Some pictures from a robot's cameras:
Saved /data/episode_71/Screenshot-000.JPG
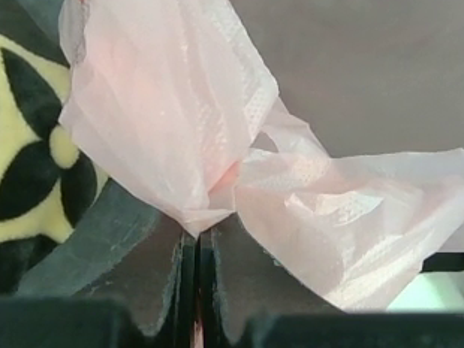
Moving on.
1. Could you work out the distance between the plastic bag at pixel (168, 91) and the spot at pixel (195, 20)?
2 cm
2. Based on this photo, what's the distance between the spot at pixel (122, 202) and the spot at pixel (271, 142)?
27 cm
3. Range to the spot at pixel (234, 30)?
13 cm
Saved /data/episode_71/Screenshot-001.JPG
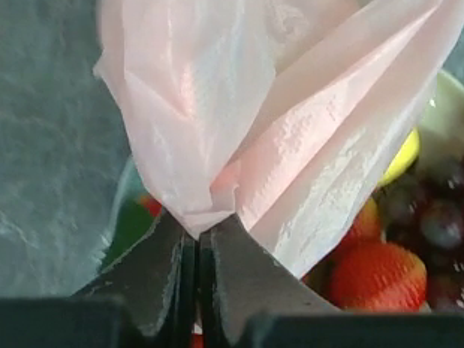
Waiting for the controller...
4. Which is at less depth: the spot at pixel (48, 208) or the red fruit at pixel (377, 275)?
The red fruit at pixel (377, 275)
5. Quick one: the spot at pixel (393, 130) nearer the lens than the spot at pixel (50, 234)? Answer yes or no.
Yes
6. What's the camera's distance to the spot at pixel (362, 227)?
26 cm
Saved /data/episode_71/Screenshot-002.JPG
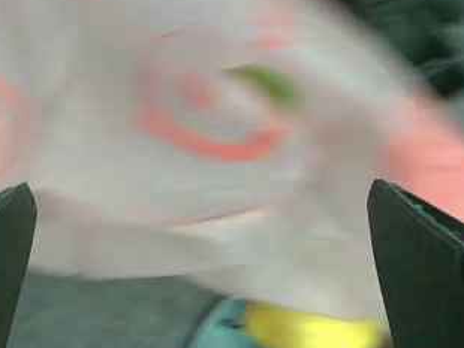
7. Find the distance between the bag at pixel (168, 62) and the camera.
29 cm
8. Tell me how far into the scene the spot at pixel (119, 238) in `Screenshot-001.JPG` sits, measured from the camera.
27 cm
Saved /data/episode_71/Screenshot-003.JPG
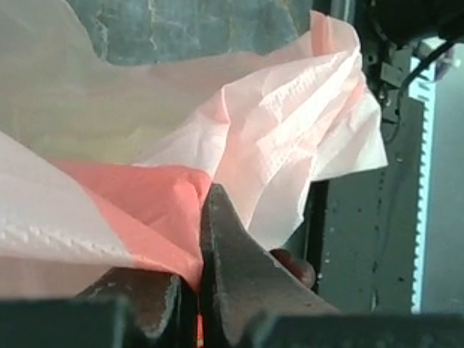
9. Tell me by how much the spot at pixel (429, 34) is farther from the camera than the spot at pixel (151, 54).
9 cm
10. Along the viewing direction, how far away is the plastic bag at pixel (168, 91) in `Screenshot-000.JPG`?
12 cm
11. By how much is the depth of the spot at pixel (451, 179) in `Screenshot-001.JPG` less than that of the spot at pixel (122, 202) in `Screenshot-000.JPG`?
14 cm
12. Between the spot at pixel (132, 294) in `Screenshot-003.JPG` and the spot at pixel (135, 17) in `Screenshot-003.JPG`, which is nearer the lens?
The spot at pixel (132, 294) in `Screenshot-003.JPG`
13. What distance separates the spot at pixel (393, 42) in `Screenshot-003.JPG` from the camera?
53 cm
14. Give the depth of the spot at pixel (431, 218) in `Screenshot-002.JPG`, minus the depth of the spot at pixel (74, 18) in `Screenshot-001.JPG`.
-16 cm
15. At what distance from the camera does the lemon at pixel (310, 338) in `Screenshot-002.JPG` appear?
39 cm
